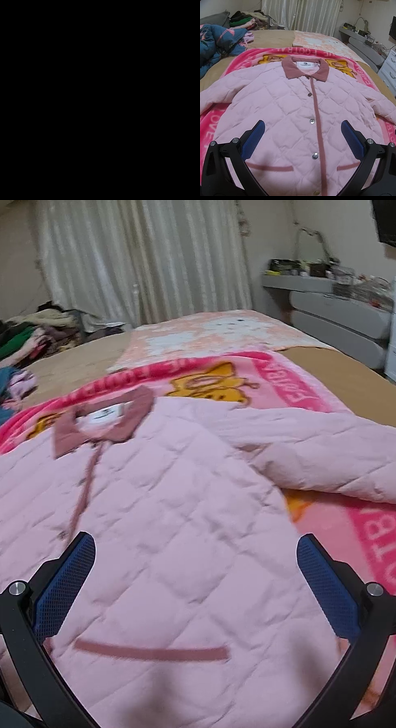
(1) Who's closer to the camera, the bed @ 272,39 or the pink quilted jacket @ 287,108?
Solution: The pink quilted jacket.
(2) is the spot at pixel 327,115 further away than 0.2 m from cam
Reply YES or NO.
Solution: YES
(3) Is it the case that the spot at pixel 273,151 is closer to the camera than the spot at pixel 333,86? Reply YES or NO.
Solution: YES
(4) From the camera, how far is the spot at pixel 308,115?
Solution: 0.263 m from the camera.
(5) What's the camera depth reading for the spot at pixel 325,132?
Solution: It's 0.228 m away.
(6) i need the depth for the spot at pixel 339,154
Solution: The depth is 0.185 m.
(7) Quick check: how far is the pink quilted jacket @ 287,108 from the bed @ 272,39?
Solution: Just about 0.891 m.
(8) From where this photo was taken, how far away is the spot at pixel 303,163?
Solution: About 0.169 m.
